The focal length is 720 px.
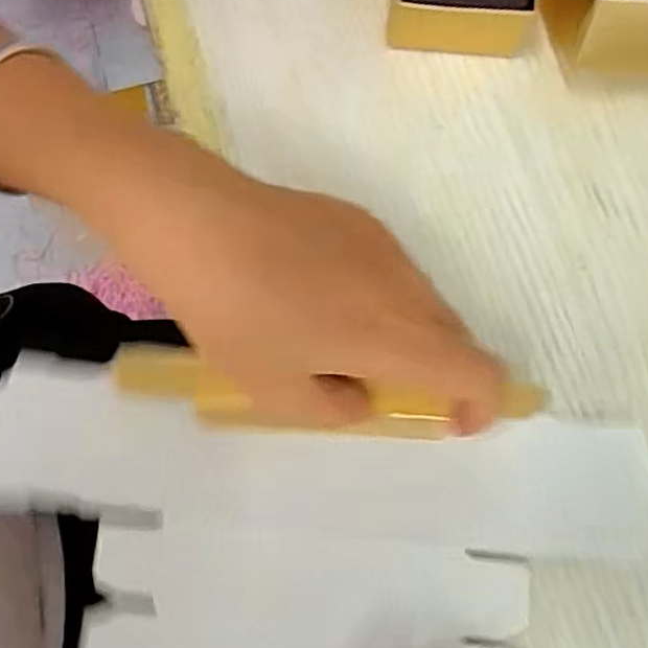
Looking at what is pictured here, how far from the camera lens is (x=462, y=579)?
0.278 meters

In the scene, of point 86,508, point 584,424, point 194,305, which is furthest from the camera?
point 584,424

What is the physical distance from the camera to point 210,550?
0.269m

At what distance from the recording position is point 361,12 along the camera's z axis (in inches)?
12.75

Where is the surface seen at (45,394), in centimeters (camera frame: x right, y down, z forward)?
(-11.0, 2.8, 27.2)

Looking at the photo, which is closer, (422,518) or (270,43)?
(422,518)

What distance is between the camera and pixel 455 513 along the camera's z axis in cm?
28.4

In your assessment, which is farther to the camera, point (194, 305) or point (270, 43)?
point (270, 43)

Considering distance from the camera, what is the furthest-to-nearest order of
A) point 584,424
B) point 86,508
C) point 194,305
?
1. point 584,424
2. point 86,508
3. point 194,305

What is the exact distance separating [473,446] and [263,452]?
0.081 m

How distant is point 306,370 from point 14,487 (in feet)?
0.401

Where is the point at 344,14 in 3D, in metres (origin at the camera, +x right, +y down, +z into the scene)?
(0.007, -0.139, 0.323)

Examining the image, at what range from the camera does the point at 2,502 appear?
25.7 centimetres

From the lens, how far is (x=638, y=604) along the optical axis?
0.932 ft

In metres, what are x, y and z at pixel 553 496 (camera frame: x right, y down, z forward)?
(0.083, 0.064, 0.285)

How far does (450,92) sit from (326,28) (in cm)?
6.2

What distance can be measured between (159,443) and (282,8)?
0.653ft

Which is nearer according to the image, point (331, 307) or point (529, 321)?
point (331, 307)

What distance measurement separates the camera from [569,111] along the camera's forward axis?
321 millimetres

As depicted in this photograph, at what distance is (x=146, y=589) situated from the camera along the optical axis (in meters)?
0.260

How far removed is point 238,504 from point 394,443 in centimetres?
6.4

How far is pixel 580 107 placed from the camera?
322 mm

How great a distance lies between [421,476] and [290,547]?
57mm
